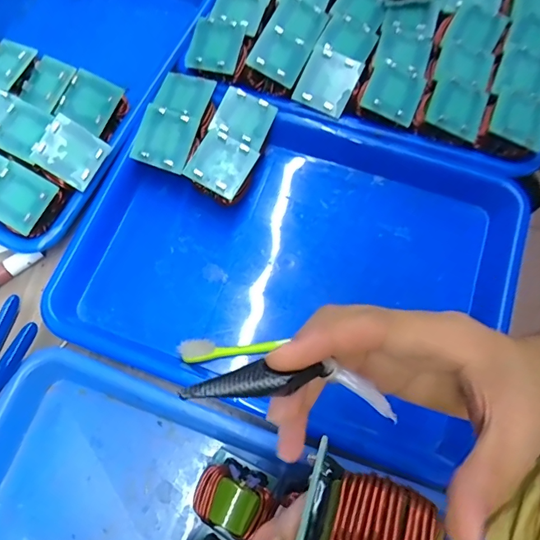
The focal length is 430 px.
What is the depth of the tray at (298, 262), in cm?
35.1
